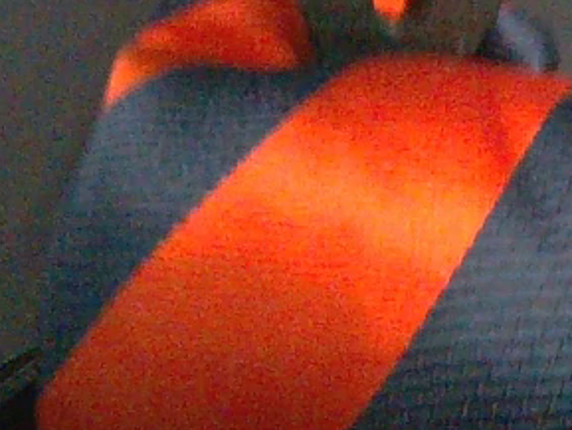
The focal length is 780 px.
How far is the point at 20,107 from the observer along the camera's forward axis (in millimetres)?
161

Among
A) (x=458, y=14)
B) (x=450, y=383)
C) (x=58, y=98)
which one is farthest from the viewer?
(x=58, y=98)

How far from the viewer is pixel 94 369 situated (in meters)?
0.078

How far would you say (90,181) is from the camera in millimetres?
81

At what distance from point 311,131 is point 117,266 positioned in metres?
0.023

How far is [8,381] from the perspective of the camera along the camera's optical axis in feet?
0.285

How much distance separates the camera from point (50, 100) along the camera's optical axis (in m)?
0.161

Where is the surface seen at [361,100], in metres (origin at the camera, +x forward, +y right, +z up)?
(0.084, 0.008, 0.013)

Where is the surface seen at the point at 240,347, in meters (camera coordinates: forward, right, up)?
(0.076, -0.004, -0.012)

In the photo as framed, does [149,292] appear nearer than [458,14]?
Yes

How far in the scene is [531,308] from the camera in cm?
7.4

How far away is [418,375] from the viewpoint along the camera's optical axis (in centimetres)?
7.4

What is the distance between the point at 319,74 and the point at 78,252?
3.2cm

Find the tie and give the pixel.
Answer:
(345, 322)

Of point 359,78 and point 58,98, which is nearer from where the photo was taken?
point 359,78

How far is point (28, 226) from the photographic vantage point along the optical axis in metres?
0.149
